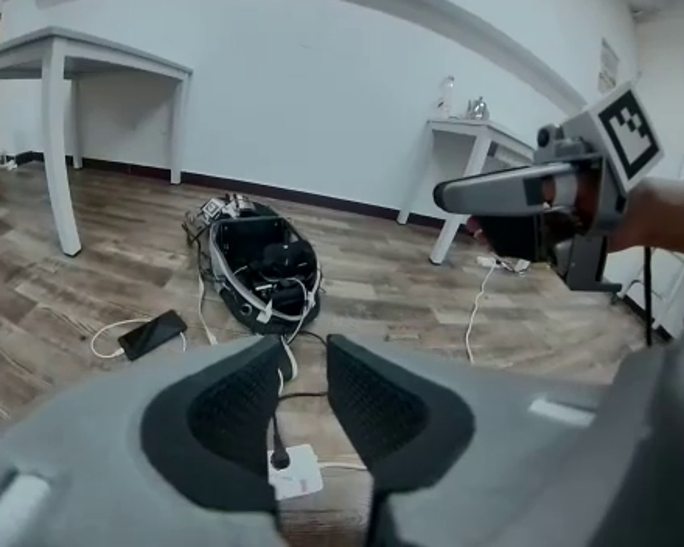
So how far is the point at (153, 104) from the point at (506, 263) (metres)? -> 2.591 m
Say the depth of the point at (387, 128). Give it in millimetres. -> 1306 mm
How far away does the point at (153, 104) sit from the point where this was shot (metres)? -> 0.936 m
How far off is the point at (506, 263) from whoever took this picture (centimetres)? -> 153.3 cm
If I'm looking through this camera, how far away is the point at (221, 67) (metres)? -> 0.918 m
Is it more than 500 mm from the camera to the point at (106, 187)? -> Yes
